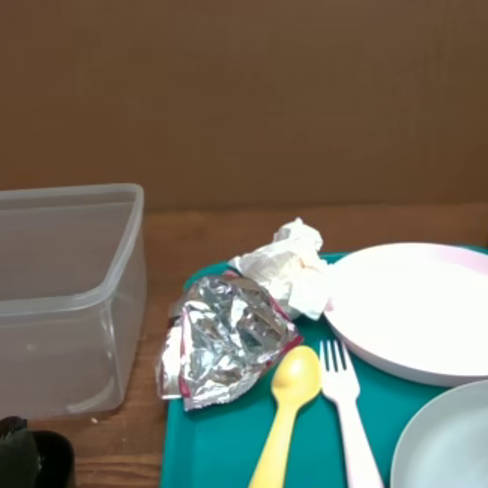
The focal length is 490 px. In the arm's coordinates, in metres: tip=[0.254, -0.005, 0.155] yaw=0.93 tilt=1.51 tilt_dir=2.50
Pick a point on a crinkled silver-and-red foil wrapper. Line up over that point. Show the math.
Crinkled silver-and-red foil wrapper: at (231, 332)
Going straight down, the gripper lands: below the picture
Error right in the picture: about -0.027 m
Error up in the picture: about 0.193 m
Picture right, in the arm's axes = (cos(yaw), sin(yaw)) = (cos(0.93), sin(0.93)) = (0.598, 0.802)
Picture up, in the arm's axes = (-sin(yaw), cos(yaw)) = (-0.802, 0.598)
Move = error right * picture right + error up * picture up = -0.027 * (0.598, 0.802) + 0.193 * (-0.802, 0.598) = (-0.171, 0.094) m
Goal = tip + move = (0.254, -0.005) + (-0.171, 0.094) = (0.083, 0.089) m
Distance to move = sqrt((-0.171)^2 + 0.094^2) = 0.195 m
Lined up already (within 0.02 m)? 0.195 >= 0.02, so no
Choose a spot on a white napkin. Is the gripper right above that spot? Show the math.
White napkin: at (286, 265)
Going straight down, the gripper lands: below the picture
Error right in the picture: about 0.011 m
Error up in the picture: about 0.265 m
Picture right, in the arm's axes = (cos(yaw), sin(yaw)) = (cos(0.93), sin(0.93)) = (0.598, 0.802)
Picture up, in the arm's axes = (-sin(yaw), cos(yaw)) = (-0.802, 0.598)
Move = error right * picture right + error up * picture up = 0.011 * (0.598, 0.802) + 0.265 * (-0.802, 0.598) = (-0.206, 0.167) m
Goal = tip + move = (0.254, -0.005) + (-0.206, 0.167) = (0.048, 0.162) m
Distance to move = sqrt((-0.206)^2 + 0.167^2) = 0.265 m
Lined up (within 0.02 m)? 0.265 >= 0.02, so no
